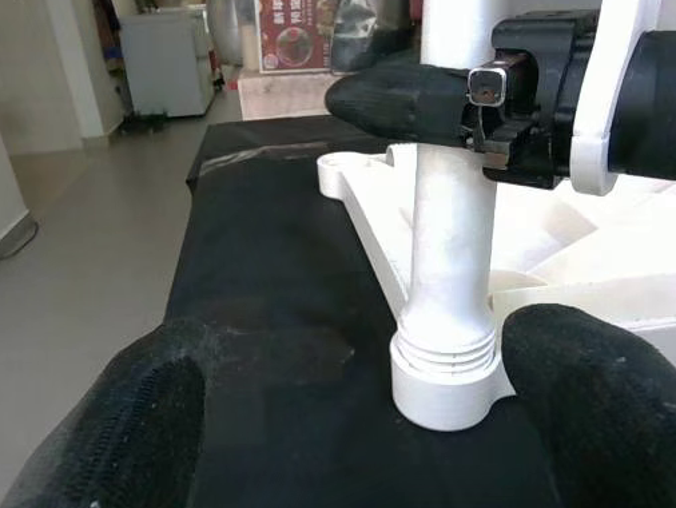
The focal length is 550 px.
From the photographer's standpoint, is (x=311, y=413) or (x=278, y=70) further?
(x=278, y=70)

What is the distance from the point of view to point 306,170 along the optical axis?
0.669 meters

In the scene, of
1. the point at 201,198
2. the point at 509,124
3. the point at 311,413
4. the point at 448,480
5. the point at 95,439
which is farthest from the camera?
the point at 201,198

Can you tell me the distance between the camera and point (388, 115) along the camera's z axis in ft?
0.722

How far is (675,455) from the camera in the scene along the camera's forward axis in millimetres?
62

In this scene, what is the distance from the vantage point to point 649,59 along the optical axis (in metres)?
0.173

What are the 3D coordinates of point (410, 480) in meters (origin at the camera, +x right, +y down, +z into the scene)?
(0.036, 0.112, 0.266)

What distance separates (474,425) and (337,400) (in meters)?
0.078

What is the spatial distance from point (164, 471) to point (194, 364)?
18 mm

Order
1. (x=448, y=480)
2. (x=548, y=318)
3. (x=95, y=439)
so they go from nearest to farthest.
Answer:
(x=95, y=439) → (x=548, y=318) → (x=448, y=480)

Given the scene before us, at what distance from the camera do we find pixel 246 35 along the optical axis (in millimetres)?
1228

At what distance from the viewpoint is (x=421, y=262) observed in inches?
10.68

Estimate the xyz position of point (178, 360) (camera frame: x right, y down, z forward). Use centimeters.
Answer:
(-2.4, 1.6, 8.2)

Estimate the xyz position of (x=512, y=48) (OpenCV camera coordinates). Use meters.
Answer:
(0.062, -0.073, 0.196)

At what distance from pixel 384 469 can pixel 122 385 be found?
226mm

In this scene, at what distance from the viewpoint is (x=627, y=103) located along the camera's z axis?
0.175 metres

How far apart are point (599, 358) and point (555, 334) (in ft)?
0.038

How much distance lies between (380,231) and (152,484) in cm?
36.5

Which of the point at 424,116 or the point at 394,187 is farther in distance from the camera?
the point at 394,187

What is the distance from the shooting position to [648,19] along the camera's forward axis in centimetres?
17.7

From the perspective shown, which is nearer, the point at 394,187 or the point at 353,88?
the point at 353,88

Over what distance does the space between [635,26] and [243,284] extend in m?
0.330

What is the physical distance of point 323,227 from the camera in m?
0.524
